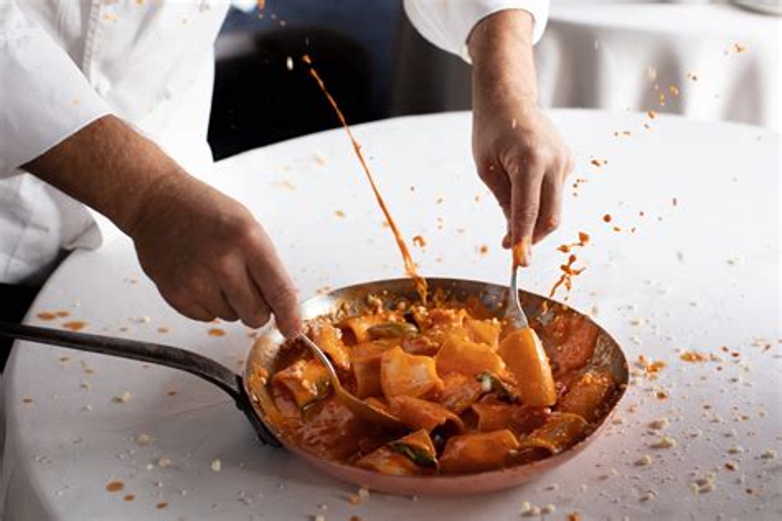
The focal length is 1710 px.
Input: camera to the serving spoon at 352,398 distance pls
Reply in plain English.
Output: The range from the camera to the serving spoon at 352,398 is 1.34 metres.
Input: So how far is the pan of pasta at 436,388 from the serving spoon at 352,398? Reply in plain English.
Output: In the real scene, the pan of pasta at 436,388 and the serving spoon at 352,398 are separated by 0.07 metres, point to point.
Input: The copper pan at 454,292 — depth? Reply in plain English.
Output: The camera sees the copper pan at 454,292 at a depth of 1.52 metres.
